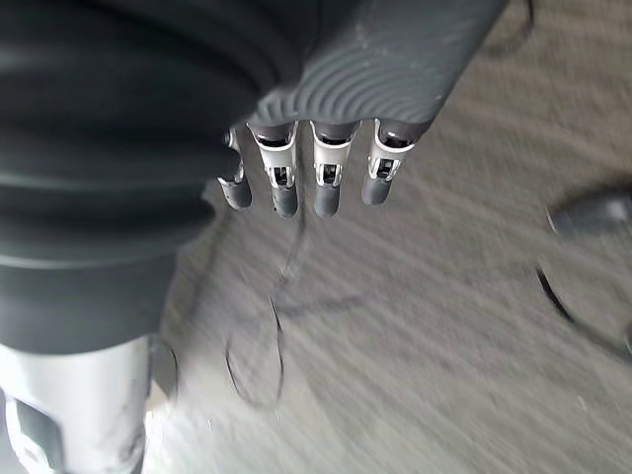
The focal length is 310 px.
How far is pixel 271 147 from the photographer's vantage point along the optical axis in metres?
0.139

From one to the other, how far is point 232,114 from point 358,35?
3.7cm

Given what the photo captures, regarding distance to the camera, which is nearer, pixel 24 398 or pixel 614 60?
pixel 24 398

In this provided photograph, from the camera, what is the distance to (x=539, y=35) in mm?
487

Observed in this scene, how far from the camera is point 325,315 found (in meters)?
0.843

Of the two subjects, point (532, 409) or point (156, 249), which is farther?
point (532, 409)

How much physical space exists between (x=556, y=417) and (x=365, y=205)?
546mm

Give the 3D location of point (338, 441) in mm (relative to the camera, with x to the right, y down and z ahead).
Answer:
(109, 559, 921)

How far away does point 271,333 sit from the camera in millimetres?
987

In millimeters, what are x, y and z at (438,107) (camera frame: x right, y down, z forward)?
(45, -48, 103)

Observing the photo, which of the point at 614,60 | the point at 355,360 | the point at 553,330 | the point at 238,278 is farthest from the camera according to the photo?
the point at 238,278

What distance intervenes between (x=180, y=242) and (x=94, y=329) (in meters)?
0.023

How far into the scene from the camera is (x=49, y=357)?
0.198 ft

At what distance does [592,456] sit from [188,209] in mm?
837

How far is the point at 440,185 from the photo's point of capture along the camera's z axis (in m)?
0.614

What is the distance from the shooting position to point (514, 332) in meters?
0.591

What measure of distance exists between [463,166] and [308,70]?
601mm

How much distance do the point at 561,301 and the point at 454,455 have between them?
0.430 m

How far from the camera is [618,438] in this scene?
530mm

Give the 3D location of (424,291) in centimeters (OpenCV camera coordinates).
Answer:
(26.6, 8.6, 67.5)

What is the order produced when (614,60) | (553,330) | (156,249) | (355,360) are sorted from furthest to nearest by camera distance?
(355,360) > (553,330) > (614,60) > (156,249)

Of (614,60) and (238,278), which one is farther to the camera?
(238,278)

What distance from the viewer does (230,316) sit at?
1.091 metres
